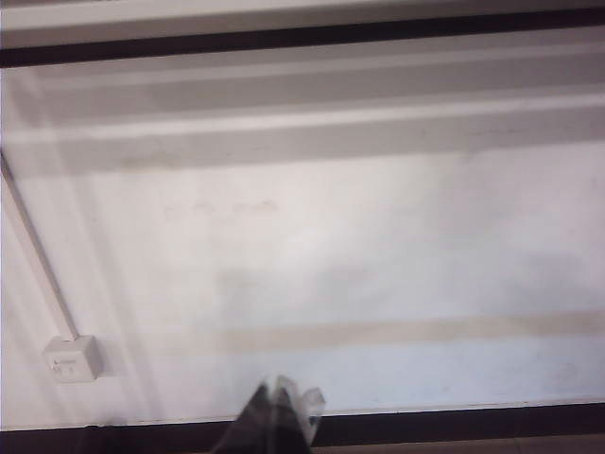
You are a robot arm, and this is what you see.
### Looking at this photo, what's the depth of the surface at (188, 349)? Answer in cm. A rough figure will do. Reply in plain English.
Looks like 53 cm.

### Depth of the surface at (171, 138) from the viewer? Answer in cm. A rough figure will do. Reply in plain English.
The surface at (171, 138) sits about 39 cm away.

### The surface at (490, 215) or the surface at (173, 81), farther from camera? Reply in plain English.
The surface at (490, 215) is the more distant one.

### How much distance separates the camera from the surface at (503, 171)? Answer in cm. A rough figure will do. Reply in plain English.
The surface at (503, 171) sits about 41 cm away.

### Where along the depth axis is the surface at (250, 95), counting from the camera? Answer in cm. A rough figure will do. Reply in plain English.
That's 37 cm.

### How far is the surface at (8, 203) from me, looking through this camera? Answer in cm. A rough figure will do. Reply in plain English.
The surface at (8, 203) sits about 43 cm away.

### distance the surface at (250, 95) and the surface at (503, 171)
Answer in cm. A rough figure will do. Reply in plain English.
Roughly 25 cm.

